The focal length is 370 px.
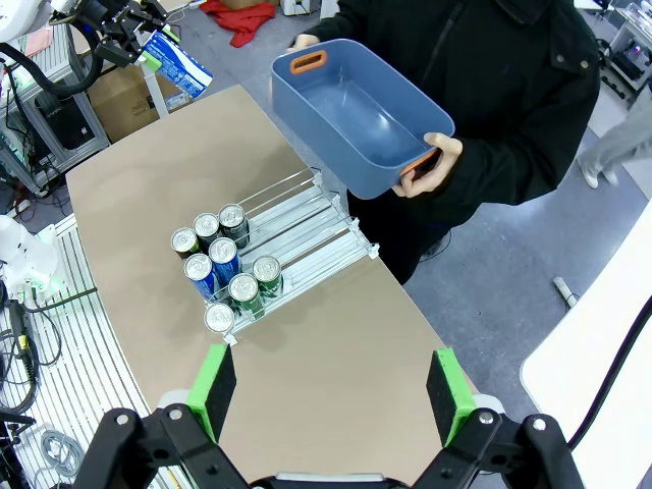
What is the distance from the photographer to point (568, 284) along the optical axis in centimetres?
182.8

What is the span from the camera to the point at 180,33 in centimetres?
243.5

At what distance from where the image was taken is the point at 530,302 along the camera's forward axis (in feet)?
5.819

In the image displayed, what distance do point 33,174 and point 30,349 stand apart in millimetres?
1452

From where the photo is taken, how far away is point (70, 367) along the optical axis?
0.778 m

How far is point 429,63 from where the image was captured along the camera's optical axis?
0.592 metres

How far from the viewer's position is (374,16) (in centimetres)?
63.6

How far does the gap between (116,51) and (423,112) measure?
496mm

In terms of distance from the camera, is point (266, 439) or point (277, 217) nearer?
point (266, 439)

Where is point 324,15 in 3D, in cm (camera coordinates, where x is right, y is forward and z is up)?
(0.0, 225.0, 172.5)

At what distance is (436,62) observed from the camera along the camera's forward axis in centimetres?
58.4

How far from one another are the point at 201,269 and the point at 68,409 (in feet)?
1.970

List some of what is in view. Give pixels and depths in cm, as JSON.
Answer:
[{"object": "empty blue bin", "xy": [358, 112], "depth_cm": 64.4}]

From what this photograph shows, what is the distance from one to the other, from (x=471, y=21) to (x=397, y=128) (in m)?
0.243

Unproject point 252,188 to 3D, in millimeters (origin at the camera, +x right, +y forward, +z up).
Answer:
(-176, 867, 160)

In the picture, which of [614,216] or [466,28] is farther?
[614,216]

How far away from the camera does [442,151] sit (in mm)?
545

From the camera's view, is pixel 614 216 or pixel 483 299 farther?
pixel 614 216
